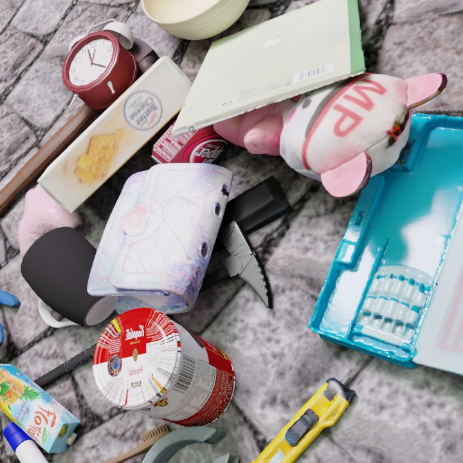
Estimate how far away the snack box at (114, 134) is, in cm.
71.5
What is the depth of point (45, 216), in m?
0.735
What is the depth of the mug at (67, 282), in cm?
67.7
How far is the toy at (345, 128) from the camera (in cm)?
56.0
